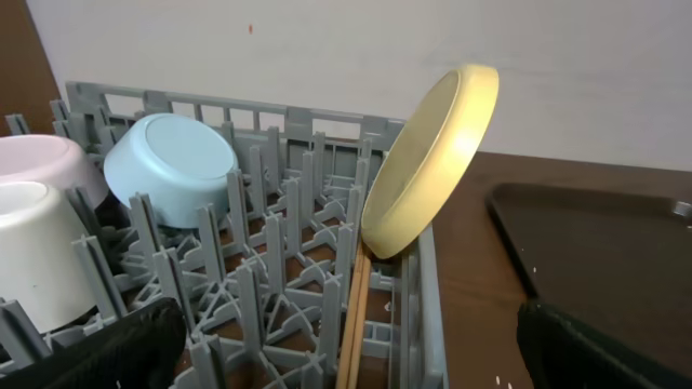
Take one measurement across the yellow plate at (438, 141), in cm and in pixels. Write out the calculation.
Real size ≈ 15.9 cm
Edge pixels: (373, 251), (483, 67)
Size in the image = √((483 - 373)² + (251 - 67)²) = 214 px
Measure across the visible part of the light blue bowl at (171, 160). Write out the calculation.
Real size ≈ 10.1 cm
Edge pixels: (121, 140), (226, 198)
Size in the image = √((226 - 121)² + (198 - 140)²) = 120 px
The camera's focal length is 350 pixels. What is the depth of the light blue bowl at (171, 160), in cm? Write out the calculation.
Depth = focal length · real size / size in the image = 350 · 10.1 / 120 = 29.5 cm
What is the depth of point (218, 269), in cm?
28.8
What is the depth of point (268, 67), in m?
0.573
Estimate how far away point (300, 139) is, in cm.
45.2
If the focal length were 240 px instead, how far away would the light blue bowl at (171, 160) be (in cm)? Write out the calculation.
Depth = focal length · real size / size in the image = 240 · 10.1 / 120 = 20.2 cm
